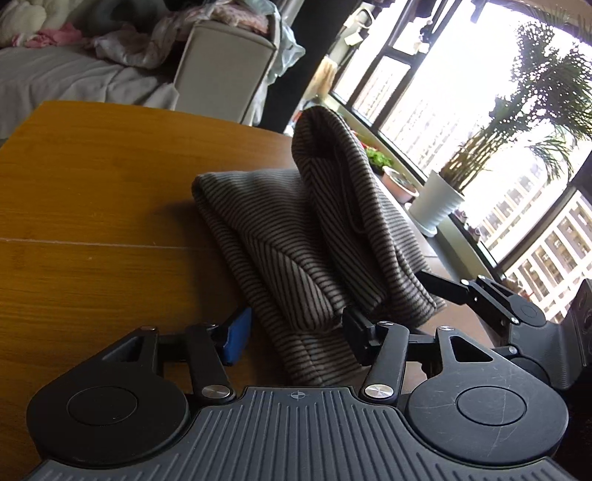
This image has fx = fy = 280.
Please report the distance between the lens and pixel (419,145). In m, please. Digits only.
2.37
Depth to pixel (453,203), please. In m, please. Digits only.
1.62
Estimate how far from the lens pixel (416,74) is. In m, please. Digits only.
2.29
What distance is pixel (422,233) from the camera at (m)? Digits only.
1.79
